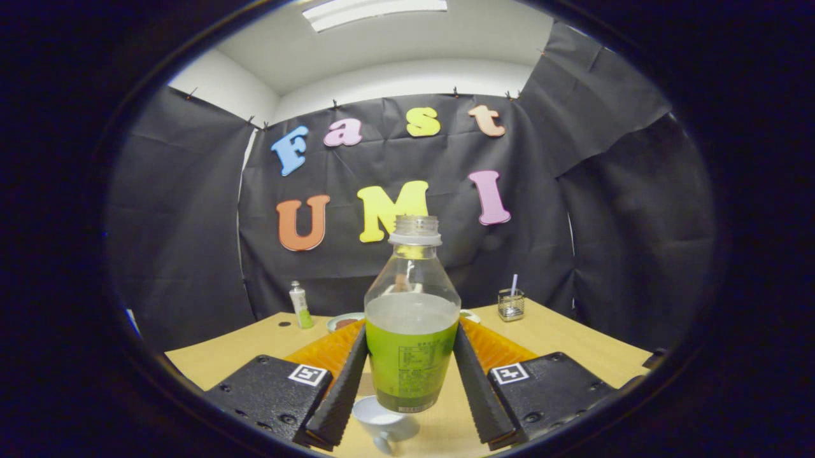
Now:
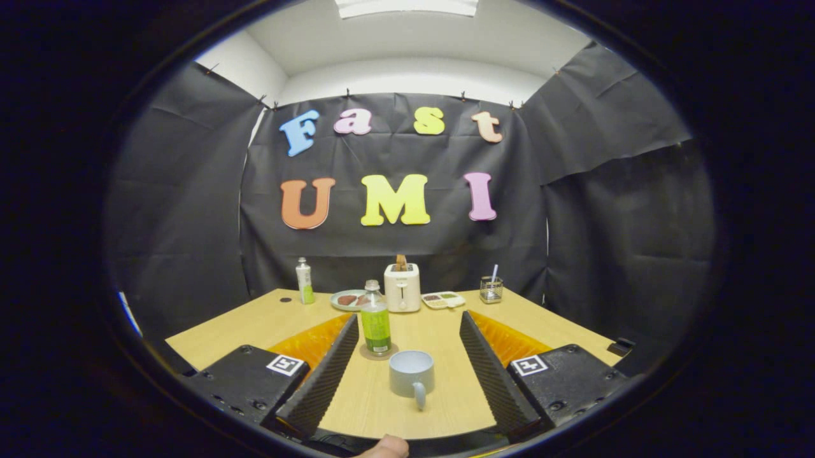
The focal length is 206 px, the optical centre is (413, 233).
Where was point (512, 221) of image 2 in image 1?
[529, 221]
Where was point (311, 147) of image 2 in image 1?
[303, 165]
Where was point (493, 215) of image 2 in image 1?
[506, 216]
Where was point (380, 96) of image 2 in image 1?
[368, 103]
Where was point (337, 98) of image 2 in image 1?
[324, 111]
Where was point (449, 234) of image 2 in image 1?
[458, 243]
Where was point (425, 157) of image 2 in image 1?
[423, 161]
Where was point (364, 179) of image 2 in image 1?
[360, 192]
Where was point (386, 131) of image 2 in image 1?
[378, 139]
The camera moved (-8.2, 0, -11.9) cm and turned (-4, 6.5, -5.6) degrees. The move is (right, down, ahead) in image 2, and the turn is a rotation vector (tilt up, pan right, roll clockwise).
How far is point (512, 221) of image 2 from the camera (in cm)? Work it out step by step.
In image 1: (529, 221)
Lens distortion: too large to triangulate
Estimated depth: about 106.4 cm
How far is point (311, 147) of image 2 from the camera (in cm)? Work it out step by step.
In image 1: (303, 165)
Lens distortion: too large to triangulate
Estimated depth: about 99.1 cm
